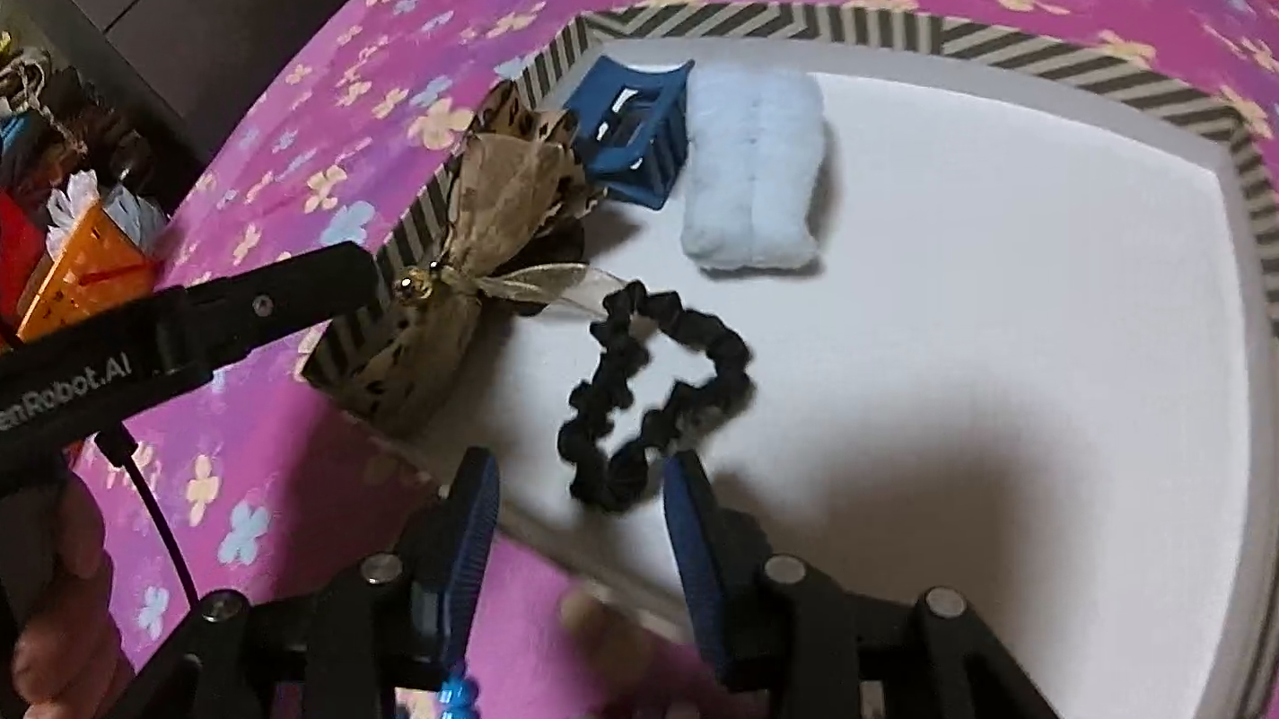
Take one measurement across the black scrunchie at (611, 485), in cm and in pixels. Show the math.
Real size ≈ 6.5 cm
Edge pixels: (585, 503), (696, 311)
Size in the image = sqrt((696 - 585)^2 + (503 - 311)^2) = 222 px
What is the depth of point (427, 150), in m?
0.317
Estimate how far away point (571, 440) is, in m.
0.163
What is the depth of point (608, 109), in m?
0.218
